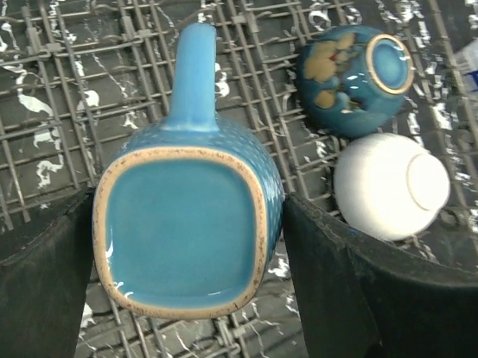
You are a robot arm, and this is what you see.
What's farther from the viewpoint: the blue mug at [188, 229] or the white bowl at [391, 185]?
the white bowl
What does the teal bowl at [354, 78] measure across (millimeters)? A rough figure will do. Say it as you would aloud.
one hundred fourteen millimetres
